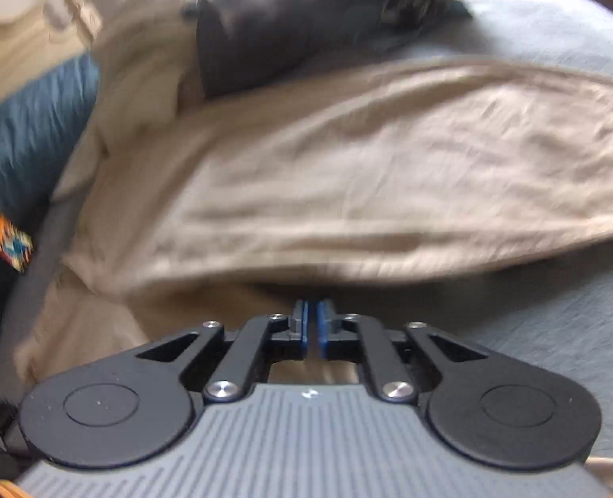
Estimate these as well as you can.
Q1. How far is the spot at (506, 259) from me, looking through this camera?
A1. 139 millimetres

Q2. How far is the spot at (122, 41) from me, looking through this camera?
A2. 322 millimetres

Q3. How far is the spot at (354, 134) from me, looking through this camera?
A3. 246 millimetres

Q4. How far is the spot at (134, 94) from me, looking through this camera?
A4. 359 millimetres

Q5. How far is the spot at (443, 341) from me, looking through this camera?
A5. 77 millimetres

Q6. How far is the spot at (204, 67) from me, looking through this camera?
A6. 314 millimetres

